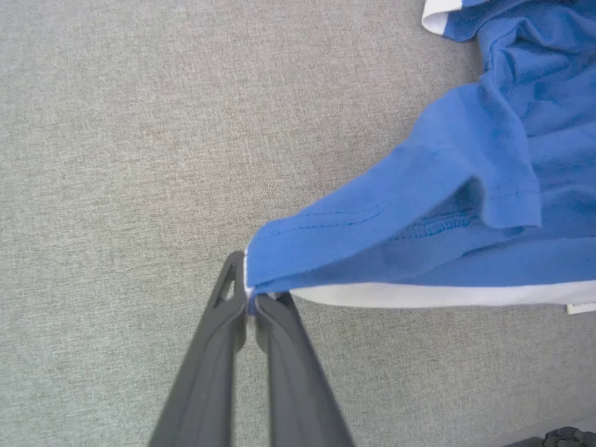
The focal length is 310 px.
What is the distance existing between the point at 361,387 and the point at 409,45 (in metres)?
0.199

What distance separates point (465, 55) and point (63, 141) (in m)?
0.243

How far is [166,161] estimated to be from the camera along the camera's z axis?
0.510ft

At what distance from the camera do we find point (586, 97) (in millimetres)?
181

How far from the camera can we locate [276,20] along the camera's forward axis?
18.8 centimetres

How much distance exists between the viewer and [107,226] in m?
0.146

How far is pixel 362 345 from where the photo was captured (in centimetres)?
16.1

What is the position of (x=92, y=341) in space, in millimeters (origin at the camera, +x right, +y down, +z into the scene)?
(-100, 58, 139)

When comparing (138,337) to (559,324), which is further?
(559,324)

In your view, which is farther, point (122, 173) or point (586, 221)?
point (586, 221)

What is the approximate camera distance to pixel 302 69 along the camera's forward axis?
17.9 centimetres

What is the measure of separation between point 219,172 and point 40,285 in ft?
0.349

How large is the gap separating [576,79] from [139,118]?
0.816ft

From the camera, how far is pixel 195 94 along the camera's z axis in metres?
0.166

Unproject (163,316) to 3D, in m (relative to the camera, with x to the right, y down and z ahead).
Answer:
(-0.066, 0.046, 0.145)

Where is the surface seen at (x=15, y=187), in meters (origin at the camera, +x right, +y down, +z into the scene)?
(-0.150, -0.019, 0.143)

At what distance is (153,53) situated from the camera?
0.563 ft

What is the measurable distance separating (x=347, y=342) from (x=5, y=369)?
16.9 centimetres

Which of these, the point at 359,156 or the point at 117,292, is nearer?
the point at 117,292

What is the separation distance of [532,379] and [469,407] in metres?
0.040

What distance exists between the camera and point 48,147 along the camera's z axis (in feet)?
0.491
